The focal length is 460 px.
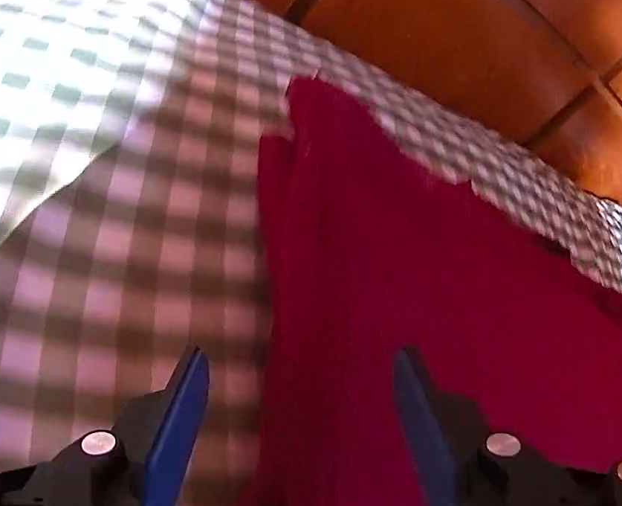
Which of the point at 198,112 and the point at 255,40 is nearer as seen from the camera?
the point at 198,112

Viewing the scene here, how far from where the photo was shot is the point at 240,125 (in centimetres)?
24.8

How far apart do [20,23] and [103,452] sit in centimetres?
23.5

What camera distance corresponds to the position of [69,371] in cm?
13.9

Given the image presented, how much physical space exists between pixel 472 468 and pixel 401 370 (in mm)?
40

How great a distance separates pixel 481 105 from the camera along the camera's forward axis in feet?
1.752

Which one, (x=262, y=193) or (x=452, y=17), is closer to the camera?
(x=262, y=193)

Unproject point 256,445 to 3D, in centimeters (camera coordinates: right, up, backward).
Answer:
(-2.0, -7.3, -16.3)

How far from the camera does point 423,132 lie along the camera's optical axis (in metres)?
0.365

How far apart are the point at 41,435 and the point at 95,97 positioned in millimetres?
158

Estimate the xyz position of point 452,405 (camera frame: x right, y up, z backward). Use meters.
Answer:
(0.031, -0.033, -0.091)

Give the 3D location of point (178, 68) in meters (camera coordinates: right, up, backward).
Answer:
(-0.077, 0.108, -0.244)

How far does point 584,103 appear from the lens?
1.760ft

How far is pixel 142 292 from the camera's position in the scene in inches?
6.75

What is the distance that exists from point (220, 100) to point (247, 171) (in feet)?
0.165

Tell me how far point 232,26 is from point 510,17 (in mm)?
320

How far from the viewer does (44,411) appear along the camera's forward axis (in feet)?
0.415

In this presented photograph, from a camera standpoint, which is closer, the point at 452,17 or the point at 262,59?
the point at 262,59

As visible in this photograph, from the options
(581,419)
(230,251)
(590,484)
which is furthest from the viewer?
(581,419)

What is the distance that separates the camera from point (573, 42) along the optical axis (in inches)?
17.90

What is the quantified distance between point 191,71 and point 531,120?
1.619ft

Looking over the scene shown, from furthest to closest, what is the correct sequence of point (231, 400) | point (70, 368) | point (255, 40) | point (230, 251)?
point (255, 40) → point (230, 251) → point (231, 400) → point (70, 368)

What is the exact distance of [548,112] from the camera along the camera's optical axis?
550mm
